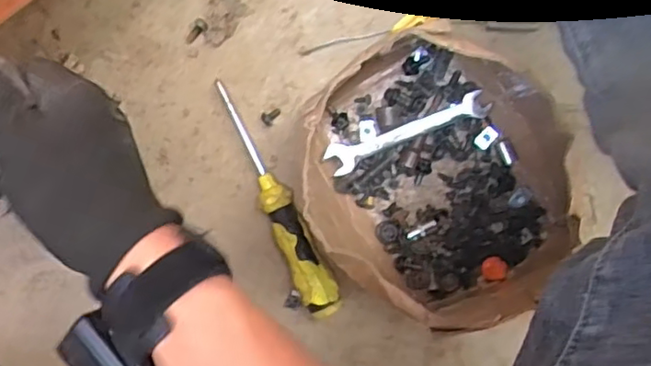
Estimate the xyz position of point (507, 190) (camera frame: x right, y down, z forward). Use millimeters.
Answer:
(143, 6, 484)

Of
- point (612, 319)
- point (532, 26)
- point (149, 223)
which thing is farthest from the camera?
point (532, 26)

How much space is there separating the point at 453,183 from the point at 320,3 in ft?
0.591

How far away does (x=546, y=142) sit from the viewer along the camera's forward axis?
45.9 centimetres

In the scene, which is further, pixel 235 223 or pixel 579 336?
pixel 235 223

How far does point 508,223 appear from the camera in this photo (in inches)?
19.12

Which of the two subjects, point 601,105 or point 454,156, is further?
point 454,156

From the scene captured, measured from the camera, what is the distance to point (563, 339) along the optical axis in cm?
26.0

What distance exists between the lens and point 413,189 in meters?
0.499

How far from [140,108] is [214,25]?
0.092 metres

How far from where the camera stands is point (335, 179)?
49.0cm

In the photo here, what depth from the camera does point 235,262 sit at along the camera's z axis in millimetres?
516

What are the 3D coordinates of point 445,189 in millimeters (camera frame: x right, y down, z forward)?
(96, 6, 493)

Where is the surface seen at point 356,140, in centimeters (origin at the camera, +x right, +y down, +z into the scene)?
(2.5, -3.4, 49.7)

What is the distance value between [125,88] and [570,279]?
1.251ft

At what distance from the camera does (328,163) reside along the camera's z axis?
1.591ft

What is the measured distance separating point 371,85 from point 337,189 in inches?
3.52

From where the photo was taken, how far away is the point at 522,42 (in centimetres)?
48.0

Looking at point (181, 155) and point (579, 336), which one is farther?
point (181, 155)

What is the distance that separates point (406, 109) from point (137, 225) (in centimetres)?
26.5

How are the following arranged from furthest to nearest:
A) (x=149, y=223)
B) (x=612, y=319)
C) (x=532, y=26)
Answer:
(x=532, y=26), (x=149, y=223), (x=612, y=319)

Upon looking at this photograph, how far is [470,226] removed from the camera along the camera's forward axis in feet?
1.610

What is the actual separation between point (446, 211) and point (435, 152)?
50 mm
